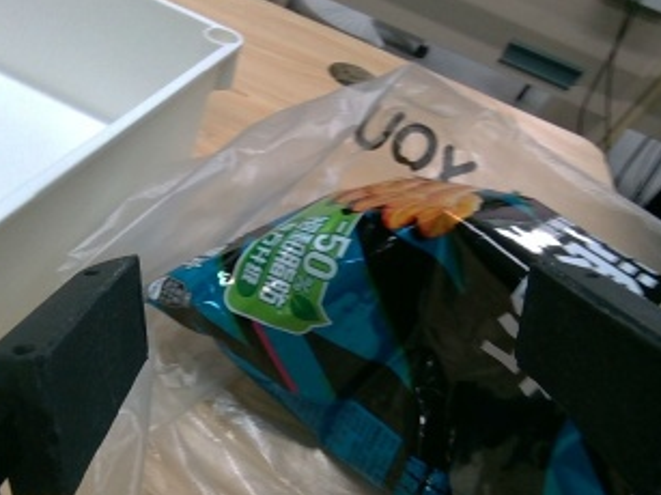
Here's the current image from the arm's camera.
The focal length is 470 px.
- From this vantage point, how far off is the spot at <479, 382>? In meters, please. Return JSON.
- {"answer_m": 0.141}
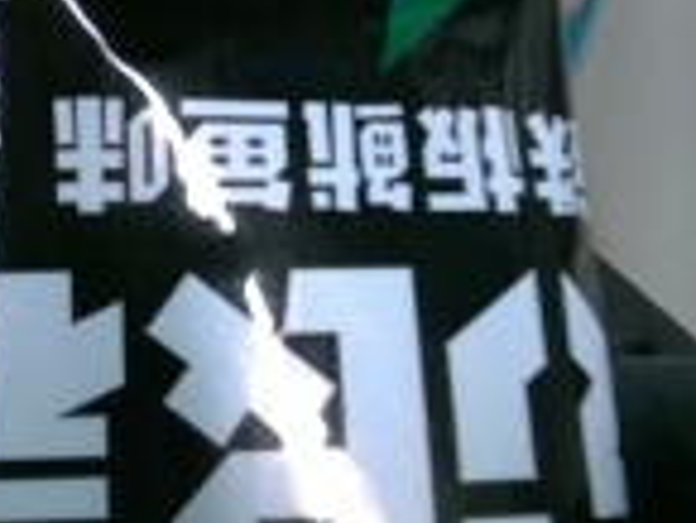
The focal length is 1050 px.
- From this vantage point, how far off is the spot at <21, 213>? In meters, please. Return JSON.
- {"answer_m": 0.062}
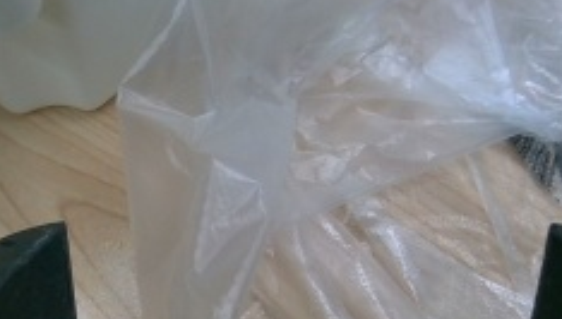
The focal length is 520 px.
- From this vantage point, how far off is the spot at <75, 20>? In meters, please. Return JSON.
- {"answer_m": 0.124}
